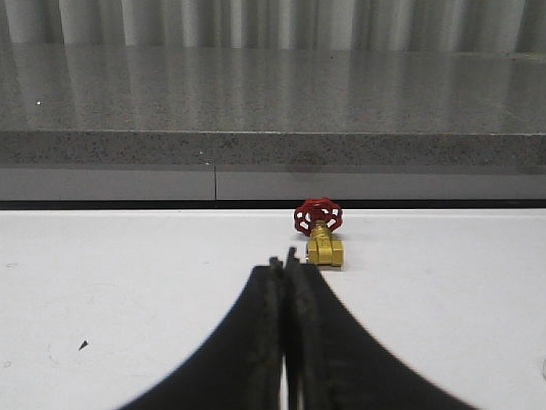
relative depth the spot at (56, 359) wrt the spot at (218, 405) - 12 inches.
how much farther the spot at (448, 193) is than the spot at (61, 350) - 9 inches.
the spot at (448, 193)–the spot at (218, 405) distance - 23 inches.
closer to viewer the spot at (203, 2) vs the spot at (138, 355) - The spot at (138, 355).
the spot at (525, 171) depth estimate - 24 inches.
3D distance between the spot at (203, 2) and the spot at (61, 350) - 35 inches.
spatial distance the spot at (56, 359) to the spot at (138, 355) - 2 inches.
